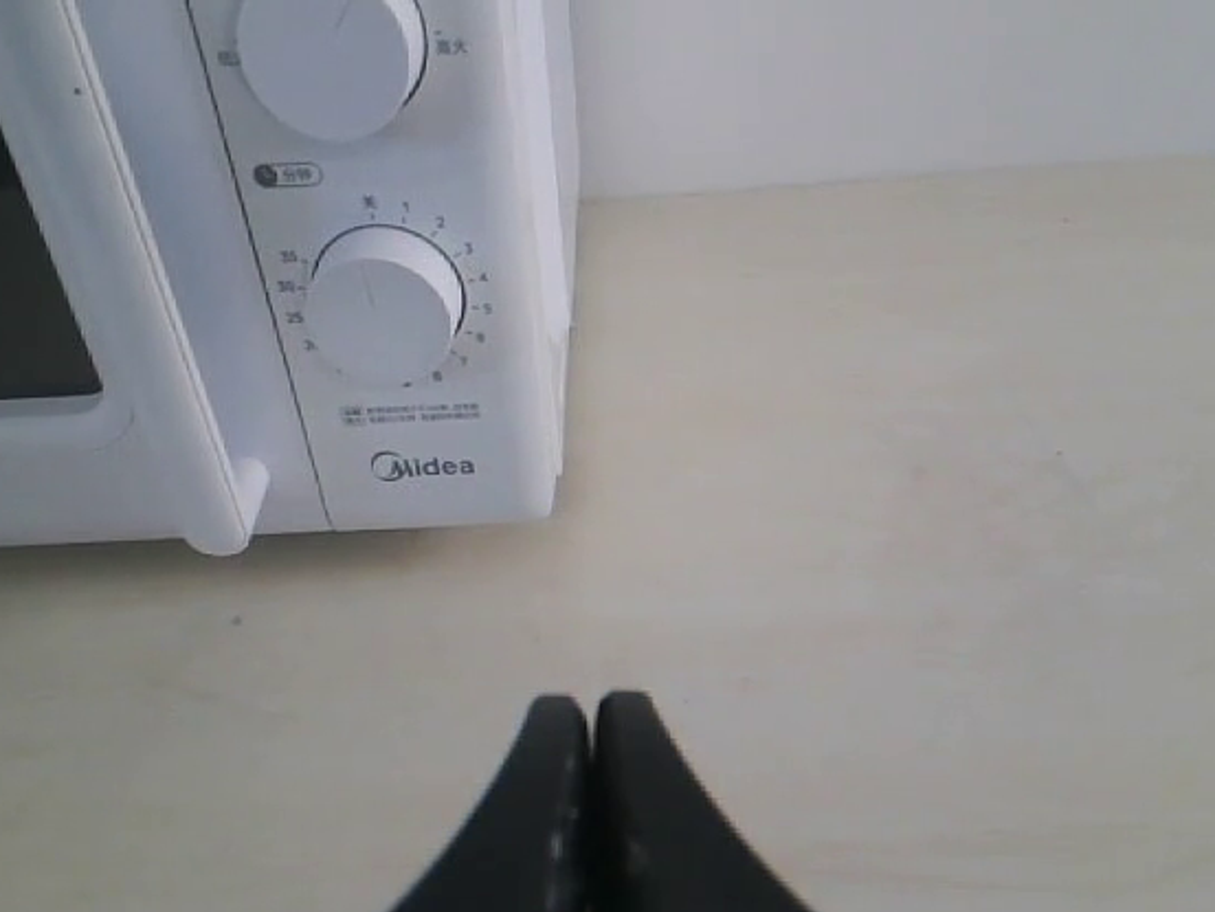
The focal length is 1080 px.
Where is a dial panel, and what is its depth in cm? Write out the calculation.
Position in the image: (493, 363)
Edges: (264, 279), (534, 218)
Apparent size = √((534 - 264)² + (279 - 218)²) = 277 px
True size ≈ 8.4 cm
Distance from the camera = focal length × true size / apparent size = 1080 × 8.4 / 277 = 32.8 cm
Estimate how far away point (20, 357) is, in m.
0.360
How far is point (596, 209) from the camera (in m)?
0.657
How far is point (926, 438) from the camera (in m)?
0.445
